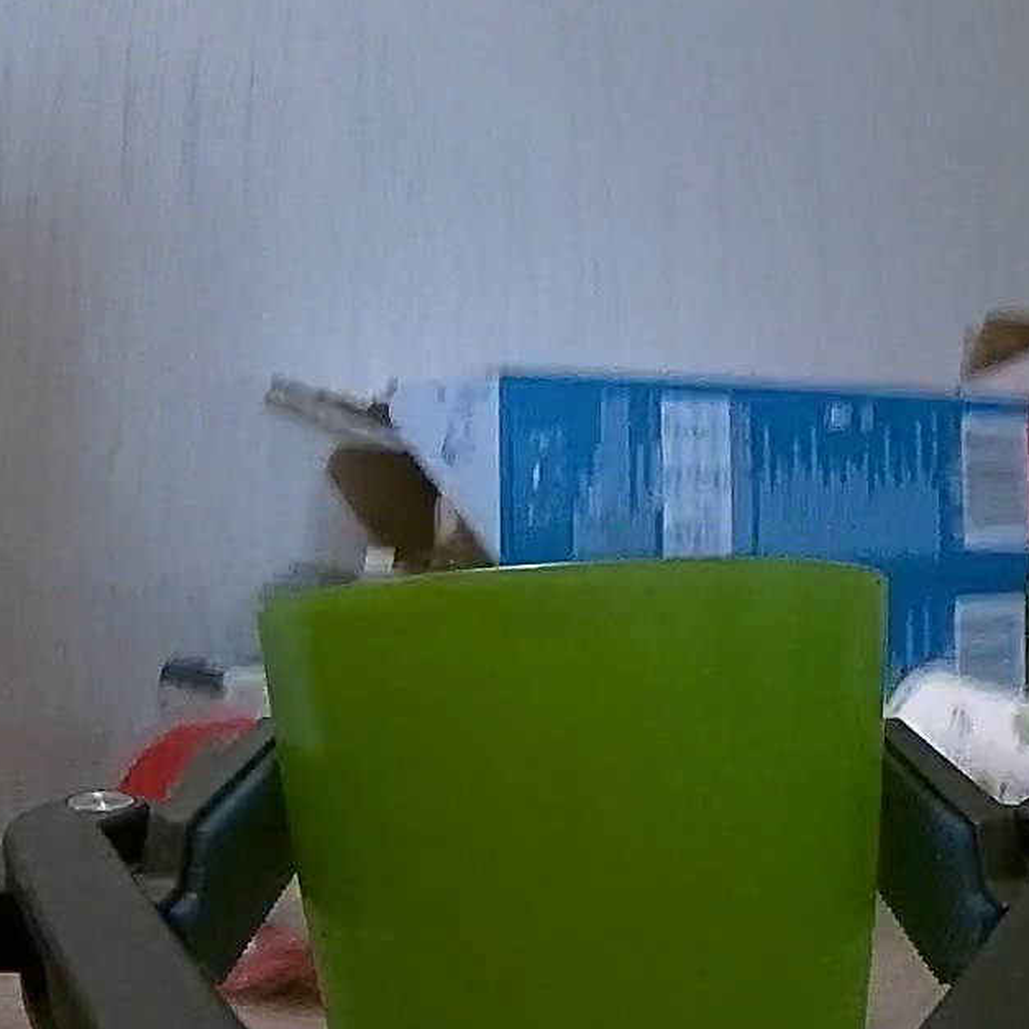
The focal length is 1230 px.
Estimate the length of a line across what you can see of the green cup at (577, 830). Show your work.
Physical span: about 6.1 cm
Endpoints: (293, 822), (877, 839)
Span in pixels = sqrt((877 - 293)^2 + (839 - 822)^2) = 584 px
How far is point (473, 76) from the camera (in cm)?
85.7
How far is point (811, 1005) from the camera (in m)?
0.116
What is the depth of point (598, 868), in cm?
11.0
